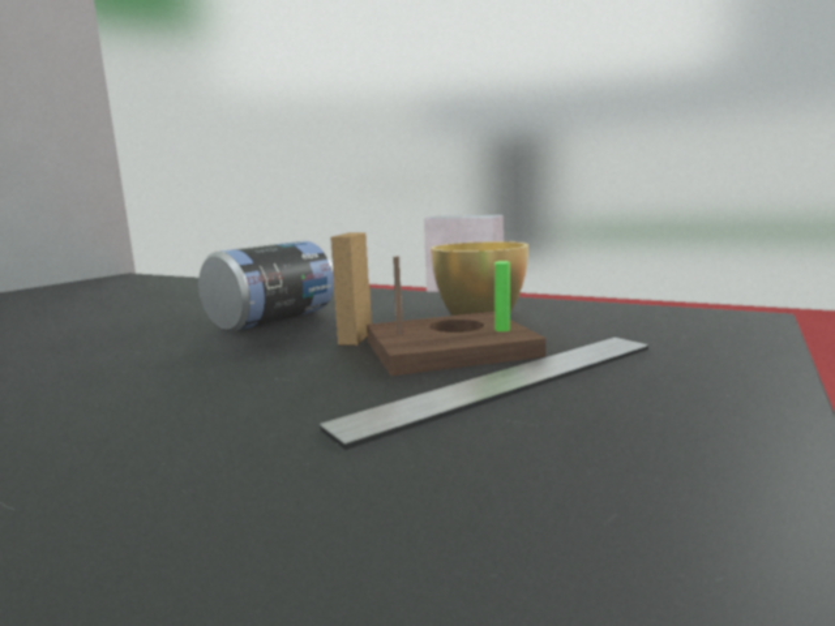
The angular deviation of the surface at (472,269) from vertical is 5 deg.
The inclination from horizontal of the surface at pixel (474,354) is 90 deg.
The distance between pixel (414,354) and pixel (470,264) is 14 centimeters.
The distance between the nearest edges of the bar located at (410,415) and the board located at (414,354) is 1 centimeter.
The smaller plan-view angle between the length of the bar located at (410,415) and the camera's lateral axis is 35 deg.
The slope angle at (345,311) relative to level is 90 deg.
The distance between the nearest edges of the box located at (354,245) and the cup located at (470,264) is 7 centimeters.
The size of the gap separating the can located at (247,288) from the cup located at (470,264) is 10 centimeters.
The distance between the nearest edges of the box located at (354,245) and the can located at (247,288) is 7 centimeters.
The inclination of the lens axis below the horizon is 12 deg.
